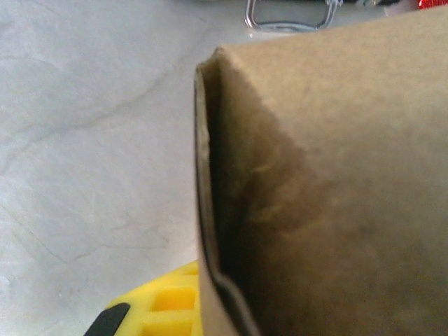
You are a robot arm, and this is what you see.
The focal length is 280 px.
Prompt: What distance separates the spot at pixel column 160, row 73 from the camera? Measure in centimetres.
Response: The camera is 28.7 cm from the spot at pixel column 160, row 73.

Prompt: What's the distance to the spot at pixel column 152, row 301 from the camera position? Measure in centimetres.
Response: Maybe 6.5 cm.

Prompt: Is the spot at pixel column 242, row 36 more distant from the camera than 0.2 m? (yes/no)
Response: Yes

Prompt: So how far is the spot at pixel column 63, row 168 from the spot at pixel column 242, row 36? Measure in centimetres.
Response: roughly 23.6 cm

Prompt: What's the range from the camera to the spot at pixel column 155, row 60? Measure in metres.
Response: Its depth is about 0.288 m.

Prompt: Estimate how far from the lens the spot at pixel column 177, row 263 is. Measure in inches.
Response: 10.7 in.

